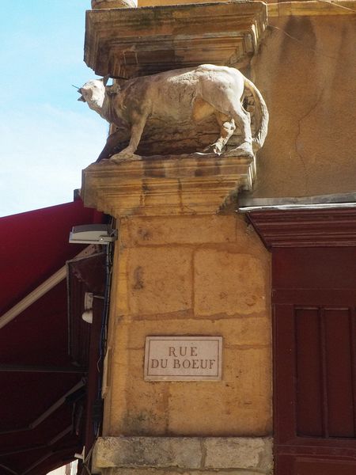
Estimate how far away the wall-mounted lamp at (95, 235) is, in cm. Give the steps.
Opposite edges: (69, 234), (116, 234)
Actual size ≈ 27.6 cm
Apparent size = 116 - 69 = 47 px
Focal length ≈ 820 px
Depth = focal length × actual size / apparent size = 820 × 27.6 / 47 = 481.5 cm
